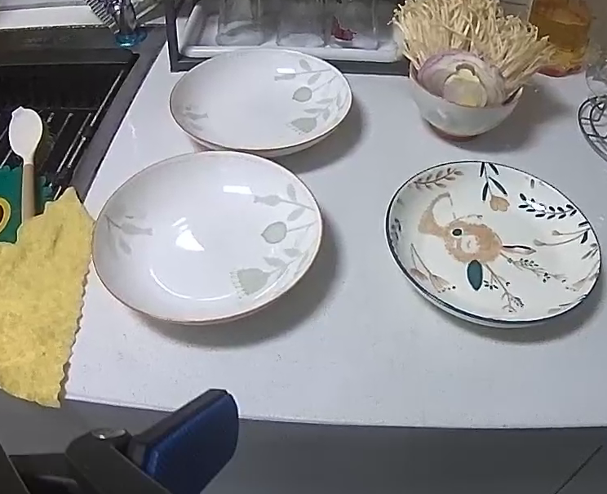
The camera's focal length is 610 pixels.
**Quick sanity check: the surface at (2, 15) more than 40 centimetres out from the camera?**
Yes

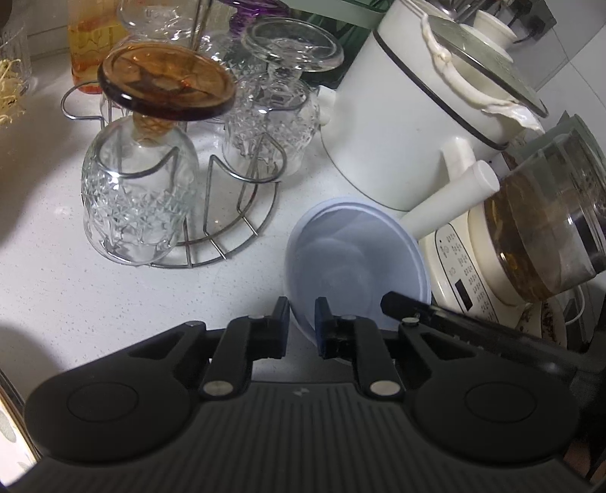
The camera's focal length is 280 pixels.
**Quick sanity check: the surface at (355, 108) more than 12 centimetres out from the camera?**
Yes

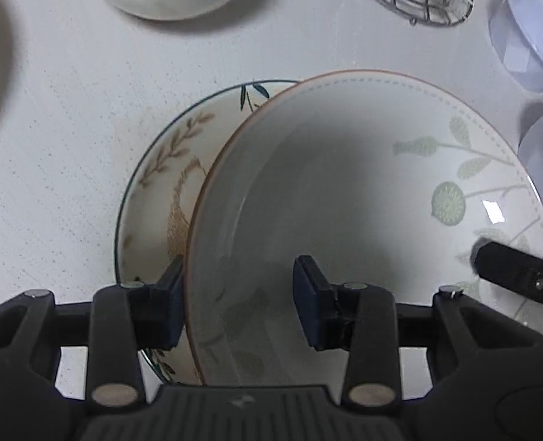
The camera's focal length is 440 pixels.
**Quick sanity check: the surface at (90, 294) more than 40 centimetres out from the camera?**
No

